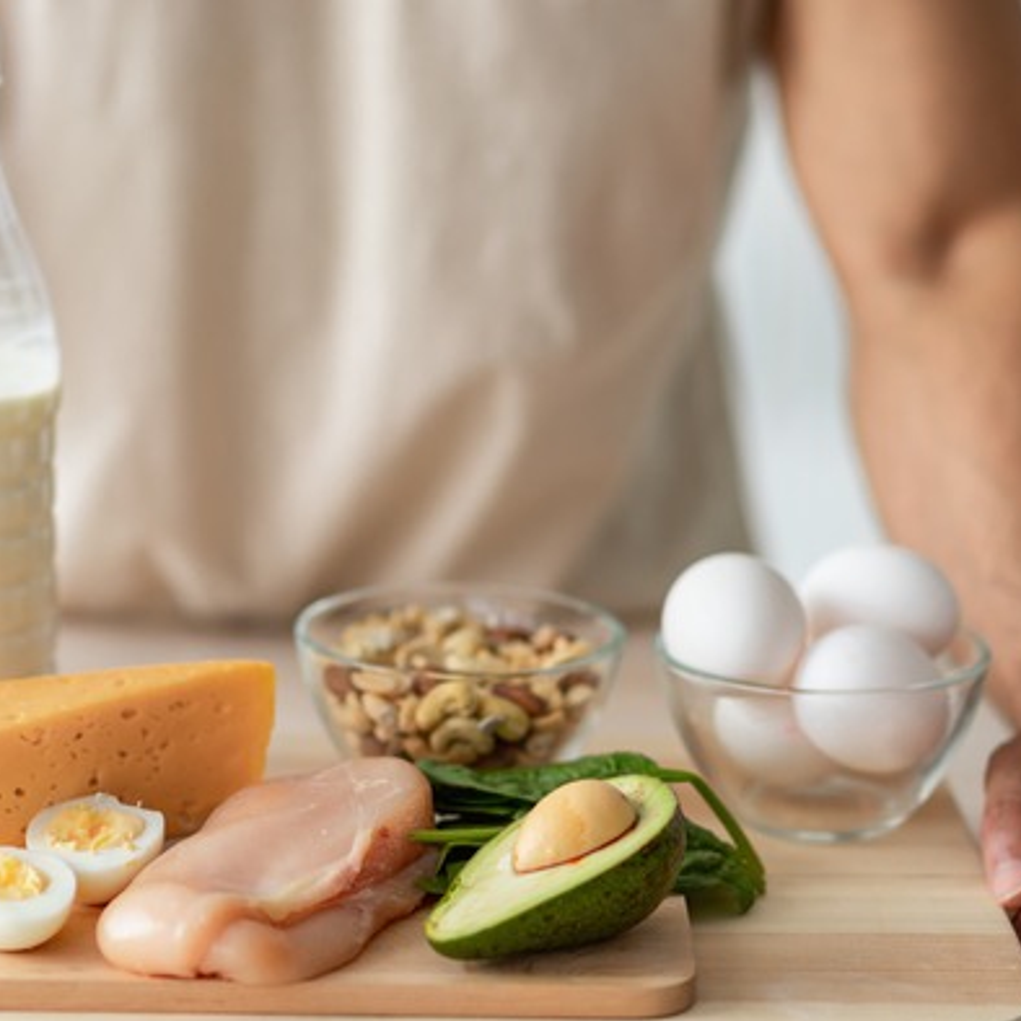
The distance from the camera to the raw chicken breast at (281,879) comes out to 1.26 meters.
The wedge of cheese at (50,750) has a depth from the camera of 1.31 meters.
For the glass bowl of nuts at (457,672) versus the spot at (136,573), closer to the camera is the glass bowl of nuts at (457,672).
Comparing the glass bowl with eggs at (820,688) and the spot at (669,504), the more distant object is the spot at (669,504).
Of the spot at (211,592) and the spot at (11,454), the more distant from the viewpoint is the spot at (211,592).
